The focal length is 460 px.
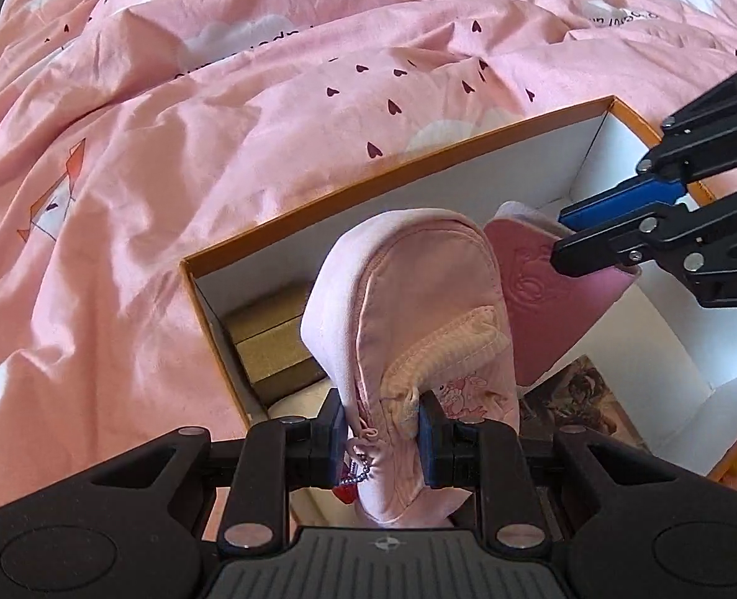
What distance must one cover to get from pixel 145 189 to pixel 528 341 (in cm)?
29.2

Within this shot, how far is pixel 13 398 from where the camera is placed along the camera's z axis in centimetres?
22.9

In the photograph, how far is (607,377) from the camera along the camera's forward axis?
29.4 centimetres

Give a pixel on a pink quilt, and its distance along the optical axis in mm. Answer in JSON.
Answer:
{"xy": [198, 93], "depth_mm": 420}

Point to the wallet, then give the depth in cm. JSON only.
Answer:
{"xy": [552, 298], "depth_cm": 19.7}

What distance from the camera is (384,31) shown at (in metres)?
0.43

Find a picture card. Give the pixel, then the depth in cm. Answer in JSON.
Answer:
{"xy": [577, 397], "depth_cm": 26.4}

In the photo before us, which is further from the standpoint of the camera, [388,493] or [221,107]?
[221,107]

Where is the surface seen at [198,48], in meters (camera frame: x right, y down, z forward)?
(-0.198, -0.286, 0.451)

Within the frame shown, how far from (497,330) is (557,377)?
0.463ft

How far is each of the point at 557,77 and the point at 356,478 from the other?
1.191 feet

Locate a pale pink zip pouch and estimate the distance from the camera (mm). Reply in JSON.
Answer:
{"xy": [422, 310], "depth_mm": 146}

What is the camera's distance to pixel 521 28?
42.4 centimetres

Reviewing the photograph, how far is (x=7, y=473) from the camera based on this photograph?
0.633 feet

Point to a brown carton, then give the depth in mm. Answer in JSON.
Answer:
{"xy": [273, 347], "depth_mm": 243}

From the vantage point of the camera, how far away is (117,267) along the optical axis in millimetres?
300

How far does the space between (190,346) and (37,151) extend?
297 mm

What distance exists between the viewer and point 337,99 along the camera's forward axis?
358 millimetres

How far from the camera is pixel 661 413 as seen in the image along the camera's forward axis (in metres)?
0.28

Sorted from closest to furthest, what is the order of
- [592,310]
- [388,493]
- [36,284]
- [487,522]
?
[487,522] → [388,493] → [592,310] → [36,284]

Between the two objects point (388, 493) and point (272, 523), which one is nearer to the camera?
point (272, 523)

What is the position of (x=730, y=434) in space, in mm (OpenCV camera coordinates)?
(187, 72, 179)
